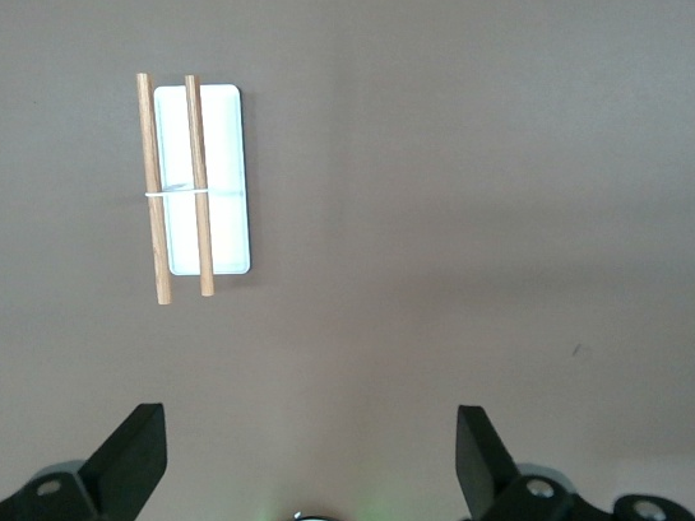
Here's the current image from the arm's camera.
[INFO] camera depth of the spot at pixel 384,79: 24.2 inches.
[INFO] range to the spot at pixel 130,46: 23.6 inches.
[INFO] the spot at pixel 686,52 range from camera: 24.1 inches.
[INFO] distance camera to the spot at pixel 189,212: 24.3 inches.
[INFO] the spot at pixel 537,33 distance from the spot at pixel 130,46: 19.9 inches.
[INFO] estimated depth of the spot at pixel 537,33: 23.8 inches.
